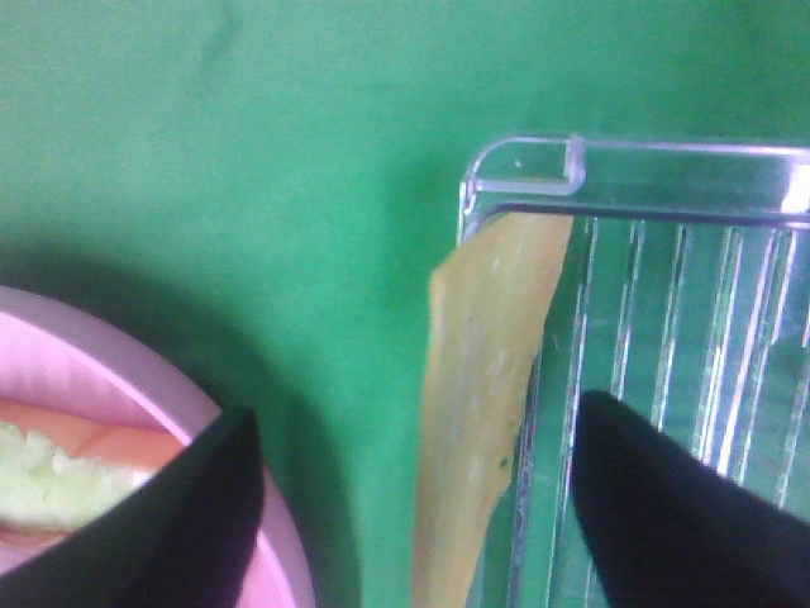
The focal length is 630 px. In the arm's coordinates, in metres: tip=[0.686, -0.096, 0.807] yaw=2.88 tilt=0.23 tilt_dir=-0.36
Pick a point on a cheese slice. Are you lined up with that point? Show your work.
Cheese slice: at (515, 243)
Spot straight below the gripper: (452, 320)
Gap right in the image ~ 0.017 m
Gap up in the image ~ 0.034 m
Image right, in the arm's axes = (cos(yaw), sin(yaw)) = (cos(2.88), sin(2.88)) = (-0.966, 0.259)
Image up, in the arm's axes = (-sin(yaw), cos(yaw)) = (-0.259, -0.966)
Move = gap right * image right + gap up * image up = 0.017 * (-0.966, 0.259) + 0.034 * (-0.259, -0.966) = (-0.025, -0.028) m
Target = tip + move = (0.686, -0.096) + (-0.025, -0.028) = (0.661, -0.124) m
Length of the move = sqrt((-0.025)**2 + (-0.028)**2) = 0.038 m
Lined up (within 0.02 m)? 0.038 >= 0.02, so no
